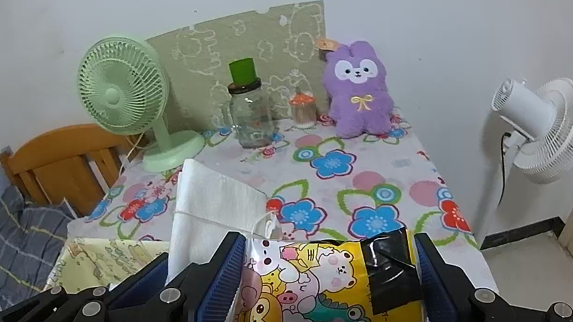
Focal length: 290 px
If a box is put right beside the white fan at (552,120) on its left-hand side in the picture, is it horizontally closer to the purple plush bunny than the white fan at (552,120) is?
Yes.
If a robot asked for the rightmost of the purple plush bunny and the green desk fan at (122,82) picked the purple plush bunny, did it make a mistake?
No.
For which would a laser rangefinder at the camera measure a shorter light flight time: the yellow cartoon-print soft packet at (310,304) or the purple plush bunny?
The yellow cartoon-print soft packet.
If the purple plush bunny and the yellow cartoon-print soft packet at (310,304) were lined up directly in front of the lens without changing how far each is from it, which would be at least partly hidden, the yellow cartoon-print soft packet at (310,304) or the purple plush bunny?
The purple plush bunny.
